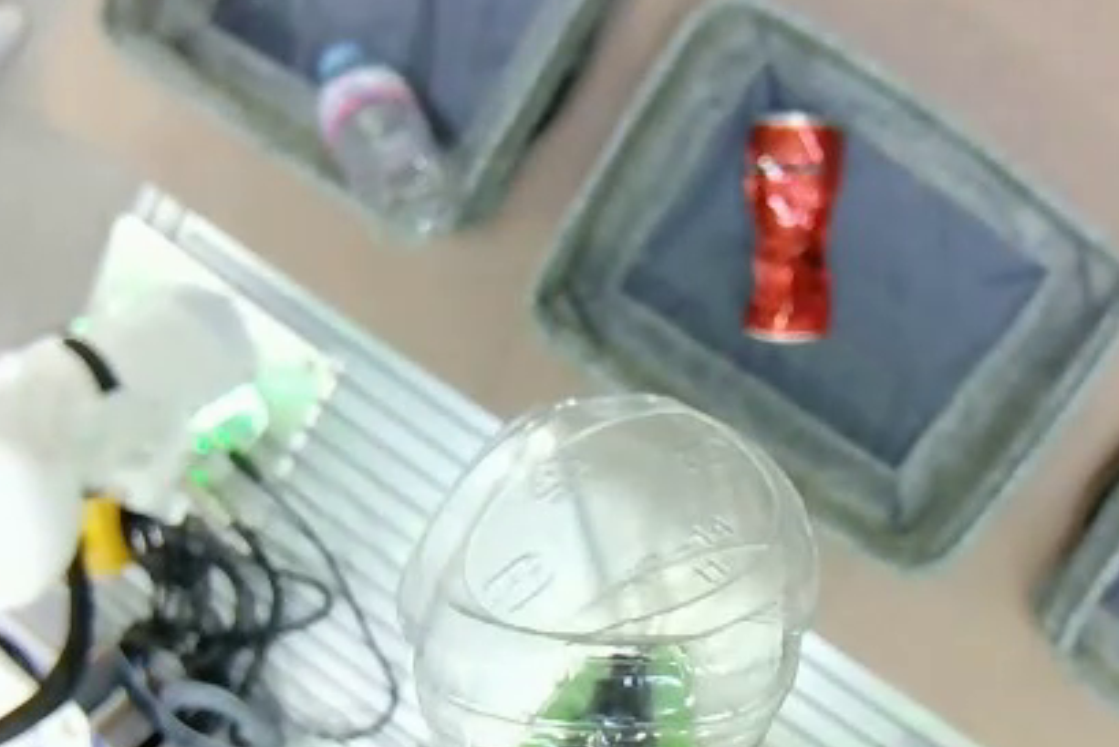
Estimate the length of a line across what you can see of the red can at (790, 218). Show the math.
Actual size ≈ 12.6 cm
Opposite edges: (780, 341), (799, 112)
Size in the image = sqrt((799 - 780)^2 + (341 - 112)^2) = 230 px
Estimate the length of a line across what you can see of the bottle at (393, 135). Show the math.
Actual size ≈ 5.4 cm
Opposite edges: (338, 163), (426, 119)
Size in the image = sqrt((426 - 338)^2 + (163 - 119)^2) = 98 px
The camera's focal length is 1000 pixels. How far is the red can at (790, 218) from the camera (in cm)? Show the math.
Depth = focal length * actual size / size in the image = 1000 * 12.6 / 230 = 54.8 cm
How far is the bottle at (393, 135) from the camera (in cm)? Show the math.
Depth = focal length * actual size / size in the image = 1000 * 5.4 / 98 = 55.1 cm
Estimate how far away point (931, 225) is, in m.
0.554
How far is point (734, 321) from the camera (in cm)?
59.7
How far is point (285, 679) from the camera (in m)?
0.930
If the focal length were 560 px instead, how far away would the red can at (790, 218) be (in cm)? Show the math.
Depth = focal length * actual size / size in the image = 560 * 12.6 / 230 = 30.7 cm
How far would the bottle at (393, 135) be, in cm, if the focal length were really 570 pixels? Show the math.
Depth = focal length * actual size / size in the image = 570 * 5.4 / 98 = 31.4 cm
